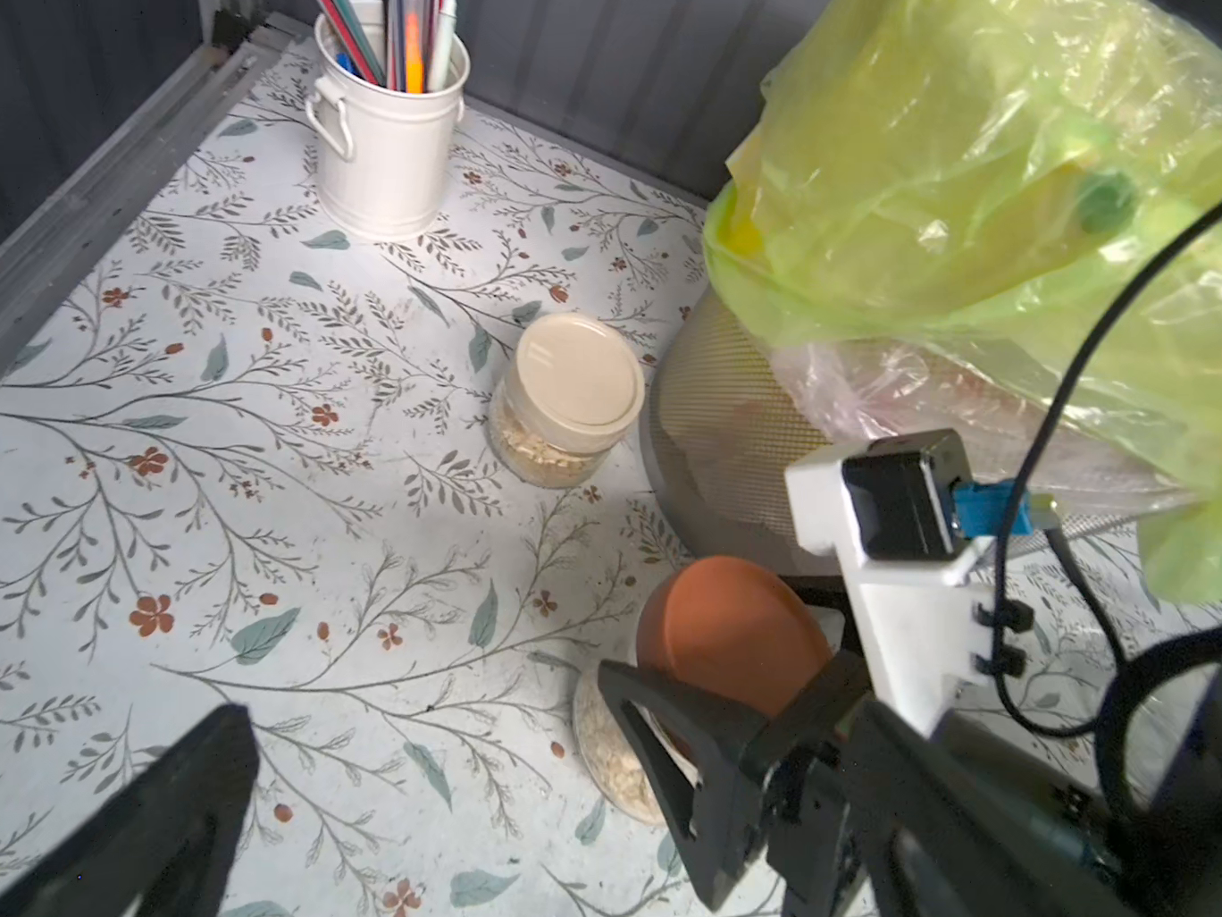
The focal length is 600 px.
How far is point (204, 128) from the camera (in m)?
0.452
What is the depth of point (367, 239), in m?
0.438
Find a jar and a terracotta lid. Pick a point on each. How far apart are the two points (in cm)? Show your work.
Jar: at (568, 395), depth: about 33.1 cm
Terracotta lid: at (729, 633), depth: about 24.2 cm
Gap in the image plane: about 10.8 cm
Depth gap = 33.1 - 24.2 = 8.9 cm
Distance = sqrt(gap in the image plane^2 + depth gap^2) = sqrt(10.8^2 + 8.9^2) = 14.0 cm
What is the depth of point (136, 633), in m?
0.275
